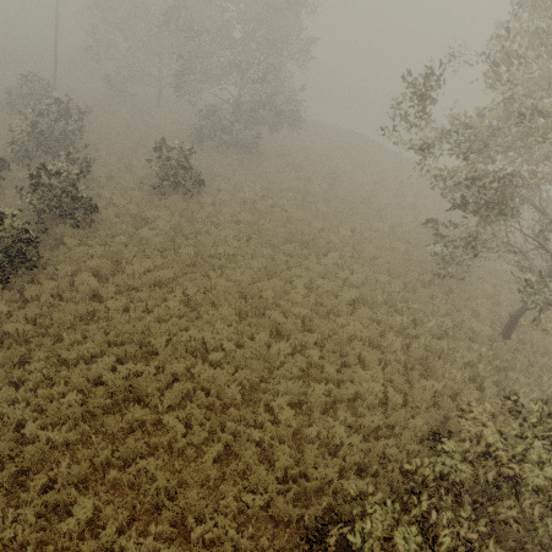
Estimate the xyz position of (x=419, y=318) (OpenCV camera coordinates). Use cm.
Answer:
(523, 155, 1421)

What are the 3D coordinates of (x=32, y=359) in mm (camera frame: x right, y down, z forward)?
(-6037, 2057, 9872)

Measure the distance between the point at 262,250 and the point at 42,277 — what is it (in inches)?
318

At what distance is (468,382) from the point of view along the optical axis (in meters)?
11.8

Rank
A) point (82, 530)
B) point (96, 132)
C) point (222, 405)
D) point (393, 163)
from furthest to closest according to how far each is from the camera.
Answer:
point (393, 163), point (96, 132), point (222, 405), point (82, 530)

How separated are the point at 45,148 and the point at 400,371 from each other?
67.3ft

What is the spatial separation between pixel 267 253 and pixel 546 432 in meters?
11.2

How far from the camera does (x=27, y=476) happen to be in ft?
25.4

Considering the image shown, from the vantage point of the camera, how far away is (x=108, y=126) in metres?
29.3

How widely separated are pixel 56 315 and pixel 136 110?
30.0 metres

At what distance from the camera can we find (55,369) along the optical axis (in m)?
9.46

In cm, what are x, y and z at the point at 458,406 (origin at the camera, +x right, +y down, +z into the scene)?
(515, 368, 1105)

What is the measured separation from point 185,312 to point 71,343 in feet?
10.7

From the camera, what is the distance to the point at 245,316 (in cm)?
1300

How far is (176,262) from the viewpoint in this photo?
49.1ft

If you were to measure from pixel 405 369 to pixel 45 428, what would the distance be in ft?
31.8

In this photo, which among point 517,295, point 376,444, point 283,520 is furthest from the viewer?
point 517,295

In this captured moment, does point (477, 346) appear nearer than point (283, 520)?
No

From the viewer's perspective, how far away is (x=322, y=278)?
629 inches

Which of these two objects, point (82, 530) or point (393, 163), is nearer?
point (82, 530)

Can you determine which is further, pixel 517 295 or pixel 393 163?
pixel 393 163
